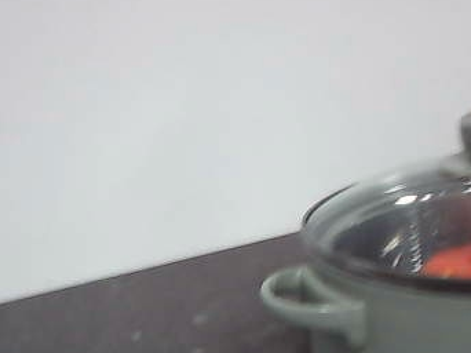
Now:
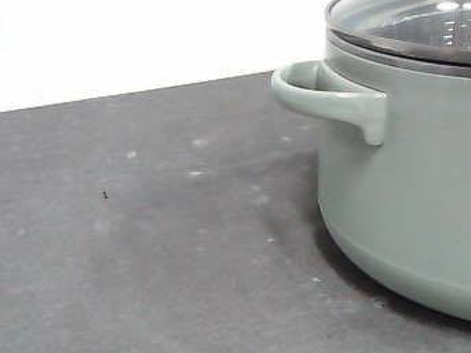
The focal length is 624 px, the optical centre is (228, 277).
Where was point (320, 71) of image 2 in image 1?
[303, 278]
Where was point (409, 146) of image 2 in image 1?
[391, 347]
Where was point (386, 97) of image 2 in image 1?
[363, 306]
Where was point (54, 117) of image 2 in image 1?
[62, 302]
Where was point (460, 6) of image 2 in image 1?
[422, 200]
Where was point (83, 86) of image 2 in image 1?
[88, 268]
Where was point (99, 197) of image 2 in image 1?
out of view
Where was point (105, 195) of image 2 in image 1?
out of view
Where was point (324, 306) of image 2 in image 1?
out of view
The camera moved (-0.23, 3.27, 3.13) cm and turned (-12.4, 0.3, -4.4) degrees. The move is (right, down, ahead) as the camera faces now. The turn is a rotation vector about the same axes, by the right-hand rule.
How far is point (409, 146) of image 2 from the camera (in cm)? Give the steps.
Same point in image 1: (391, 347)
Lens distortion: small
Without the rotation = (391, 347) rotated by (12.4, -0.3, 4.4) degrees = (386, 224)
Disparity in y = 224 - 146 = 78 px
Pixels from centre = 224 - 277 = -53 px
Depth = (focal length · move down - pixels from centre · move ahead) / disparity = (624 · 3.27 - (-53) · 3.13) / 78 = (2040.48 - (-165.89)) / 78 = 2206.37 / 78 = 28.3 cm
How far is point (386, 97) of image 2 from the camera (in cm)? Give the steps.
Same point in image 1: (363, 306)
Lens distortion: small
Without the rotation = (363, 306) rotated by (12.4, -0.3, 4.4) degrees = (364, 180)
Disparity in y = 180 - 97 = 83 px
Pixels from centre = 180 - 277 = -97 px
Depth = (focal length · move down - pixels from centre · move ahead) / disparity = (624 · 3.27 - (-97) · 3.13) / 83 = (2040.48 - (-303.61)) / 83 = 2344.09 / 83 = 28.2 cm
